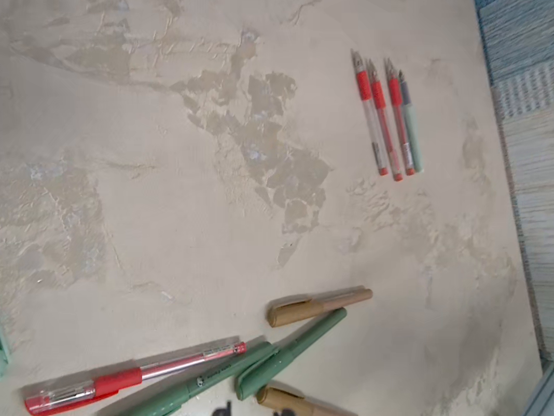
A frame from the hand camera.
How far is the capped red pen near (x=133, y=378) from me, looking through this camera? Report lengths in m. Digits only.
0.220

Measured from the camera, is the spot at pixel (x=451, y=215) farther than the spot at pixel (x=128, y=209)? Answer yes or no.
yes

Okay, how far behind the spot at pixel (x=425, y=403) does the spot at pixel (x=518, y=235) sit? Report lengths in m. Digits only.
0.281

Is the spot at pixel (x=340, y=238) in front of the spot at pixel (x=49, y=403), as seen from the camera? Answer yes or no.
no

